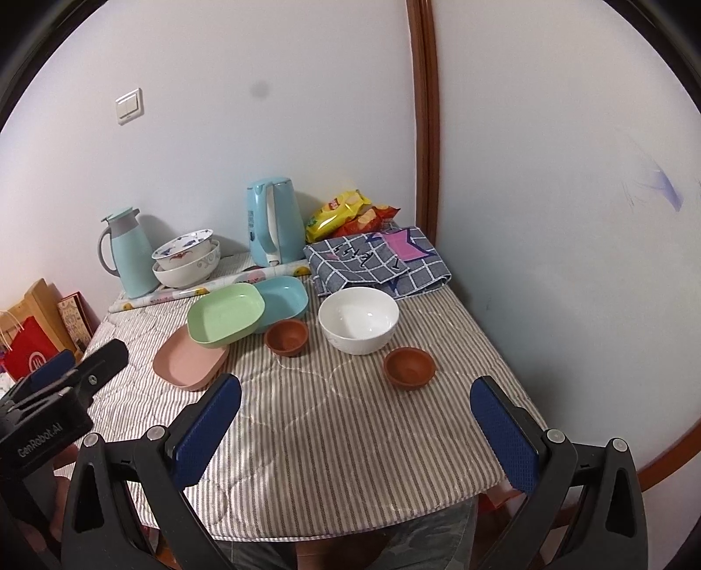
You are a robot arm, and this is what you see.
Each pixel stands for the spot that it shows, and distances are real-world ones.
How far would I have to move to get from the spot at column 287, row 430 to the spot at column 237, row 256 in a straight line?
~22 inches.

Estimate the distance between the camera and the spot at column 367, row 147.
~26 inches.

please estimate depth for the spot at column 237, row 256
~28 inches.

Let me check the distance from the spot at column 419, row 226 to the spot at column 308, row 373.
~24 inches.

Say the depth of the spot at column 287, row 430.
~12 inches.

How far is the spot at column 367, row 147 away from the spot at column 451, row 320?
~20 inches.

